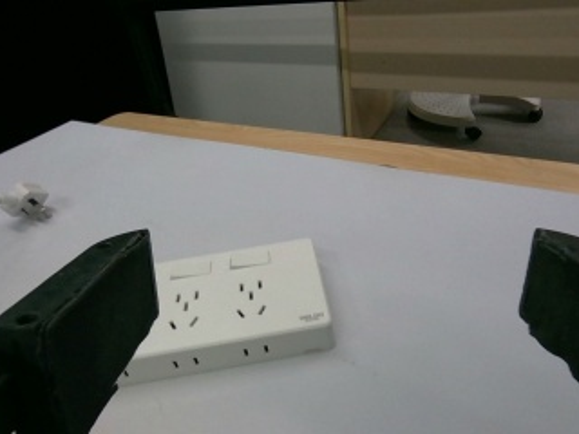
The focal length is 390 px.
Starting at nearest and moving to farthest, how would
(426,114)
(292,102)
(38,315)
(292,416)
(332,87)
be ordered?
1. (38,315)
2. (292,416)
3. (332,87)
4. (292,102)
5. (426,114)

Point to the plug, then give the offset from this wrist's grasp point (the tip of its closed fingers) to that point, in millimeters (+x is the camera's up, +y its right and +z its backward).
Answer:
(26, 201), offset (22, -283, -300)

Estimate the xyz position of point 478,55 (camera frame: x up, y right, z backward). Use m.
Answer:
(0.536, 0.626, -1.272)

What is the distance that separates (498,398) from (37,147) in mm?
670

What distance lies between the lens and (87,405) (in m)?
0.069

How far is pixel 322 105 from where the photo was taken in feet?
5.277

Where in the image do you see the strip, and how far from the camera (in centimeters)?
(232,306), 25.8 centimeters

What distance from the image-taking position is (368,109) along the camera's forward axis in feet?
5.758

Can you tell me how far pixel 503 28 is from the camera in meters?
1.197

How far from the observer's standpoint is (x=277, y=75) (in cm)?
161.4

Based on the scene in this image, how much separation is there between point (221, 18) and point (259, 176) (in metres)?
1.386

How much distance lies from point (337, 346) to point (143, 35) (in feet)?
4.701

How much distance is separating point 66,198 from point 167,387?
12.40 inches

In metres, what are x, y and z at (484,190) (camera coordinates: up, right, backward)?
(0.025, 0.184, -0.364)

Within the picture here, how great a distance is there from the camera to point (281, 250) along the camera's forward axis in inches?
11.71

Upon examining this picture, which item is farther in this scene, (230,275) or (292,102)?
(292,102)

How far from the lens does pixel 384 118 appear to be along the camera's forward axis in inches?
77.19

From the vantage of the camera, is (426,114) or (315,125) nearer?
(315,125)

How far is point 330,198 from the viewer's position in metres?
0.390
